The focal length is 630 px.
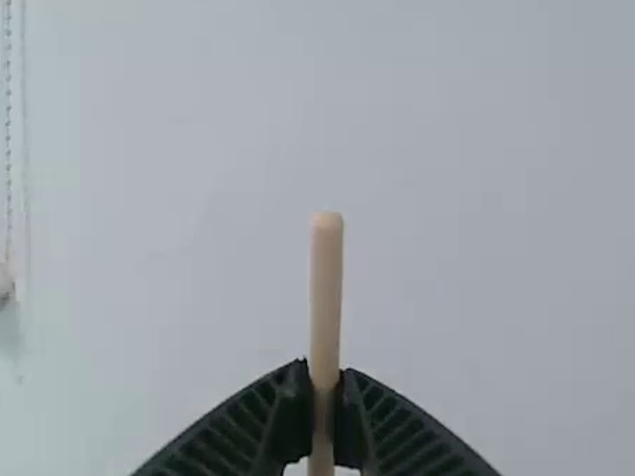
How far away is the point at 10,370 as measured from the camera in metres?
0.56

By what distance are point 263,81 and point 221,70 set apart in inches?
1.32

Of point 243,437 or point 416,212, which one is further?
point 416,212

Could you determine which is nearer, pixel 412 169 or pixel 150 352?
pixel 412 169

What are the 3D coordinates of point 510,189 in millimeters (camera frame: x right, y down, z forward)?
(114, -29, 365)

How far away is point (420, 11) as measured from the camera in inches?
15.03

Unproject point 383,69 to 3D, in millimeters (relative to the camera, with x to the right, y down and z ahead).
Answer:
(41, -106, 395)

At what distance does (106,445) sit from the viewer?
20.63 inches

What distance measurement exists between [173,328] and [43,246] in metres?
0.13

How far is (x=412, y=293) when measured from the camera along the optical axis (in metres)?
0.40

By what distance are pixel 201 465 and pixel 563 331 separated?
0.31 meters

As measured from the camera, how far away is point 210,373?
0.47 meters

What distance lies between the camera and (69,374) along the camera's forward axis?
0.53 m

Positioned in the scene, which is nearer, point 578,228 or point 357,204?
point 578,228

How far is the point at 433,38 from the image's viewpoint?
1.244 ft

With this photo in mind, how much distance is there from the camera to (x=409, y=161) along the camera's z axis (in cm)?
39.2

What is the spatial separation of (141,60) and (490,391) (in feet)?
1.10

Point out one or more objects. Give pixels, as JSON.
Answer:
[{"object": "wooden chopstick", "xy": [327, 288]}]
